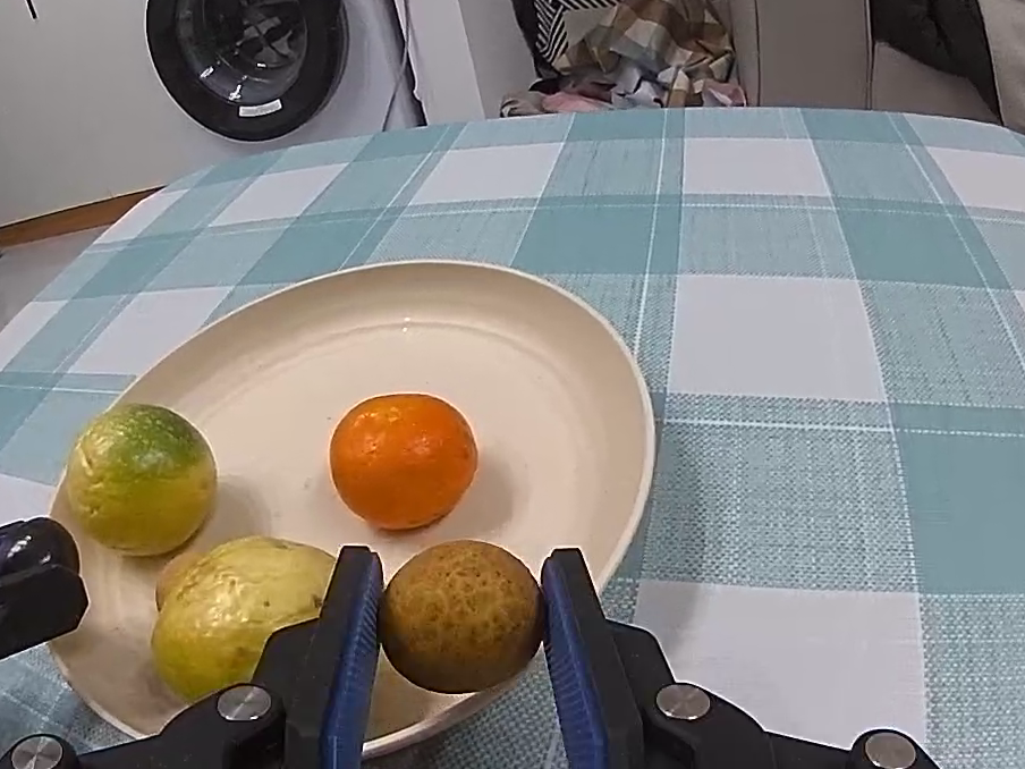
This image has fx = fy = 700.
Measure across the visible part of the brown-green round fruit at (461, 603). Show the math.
Real size: about 2.6 cm
Endpoints: (461, 540), (461, 693)
Apparent size = 693 - 540 = 153 px
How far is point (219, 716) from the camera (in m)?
0.074
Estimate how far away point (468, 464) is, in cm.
19.3
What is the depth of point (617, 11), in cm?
144.7
